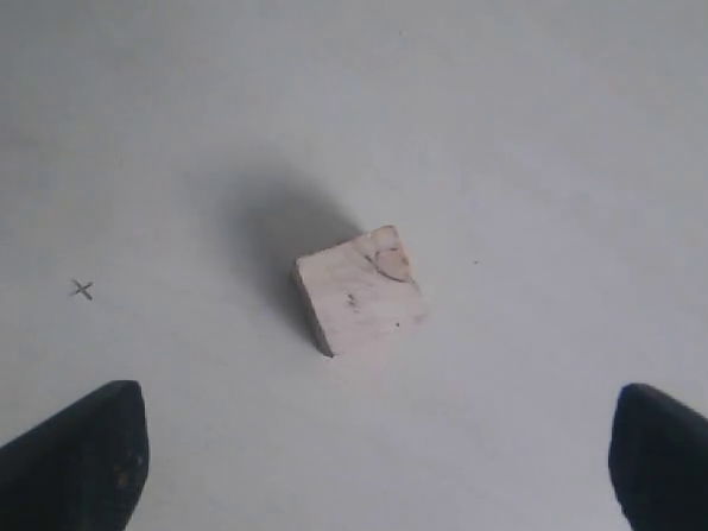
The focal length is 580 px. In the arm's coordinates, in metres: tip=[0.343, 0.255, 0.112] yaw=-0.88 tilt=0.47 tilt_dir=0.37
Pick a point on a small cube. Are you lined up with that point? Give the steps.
Small cube: at (359, 291)
Going straight down, the gripper lands at: (322, 362)
Error right in the picture ≈ 0.010 m
Error up in the picture ≈ 0.029 m
Picture right, in the arm's axes = (cos(yaw), sin(yaw)) = (cos(-0.88), sin(-0.88)) = (0.637, -0.771)
Picture up, in the arm's axes = (-sin(yaw), cos(yaw)) = (0.771, 0.637)
Move = error right * picture right + error up * picture up = 0.010 * (0.637, -0.771) + 0.029 * (0.771, 0.637) = (0.029, 0.011) m
Goal = tip + move = (0.343, 0.255) + (0.029, 0.011) = (0.372, 0.266) m
Length of the move = sqrt(0.029^2 + 0.011^2) = 0.031 m
Lined up (within 0.02 m)? 0.031 >= 0.02, so no
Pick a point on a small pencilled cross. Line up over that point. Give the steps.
Small pencilled cross: at (82, 289)
Going straight down, the gripper lands at: (322, 362)
Error right in the picture ≈ -0.094 m
Error up in the picture ≈ 0.029 m
Picture right, in the arm's axes = (cos(yaw), sin(yaw)) = (cos(-0.88), sin(-0.88)) = (0.637, -0.771)
Picture up, in the arm's axes = (-sin(yaw), cos(yaw)) = (0.771, 0.637)
Move = error right * picture right + error up * picture up = -0.094 * (0.637, -0.771) + 0.029 * (0.771, 0.637) = (-0.038, 0.091) m
Goal = tip + move = (0.343, 0.255) + (-0.038, 0.091) = (0.305, 0.346) m
Length of the move = sqrt((-0.038)^2 + 0.091^2) = 0.099 m
Already lined up (within 0.02 m)? 0.099 >= 0.02, so no
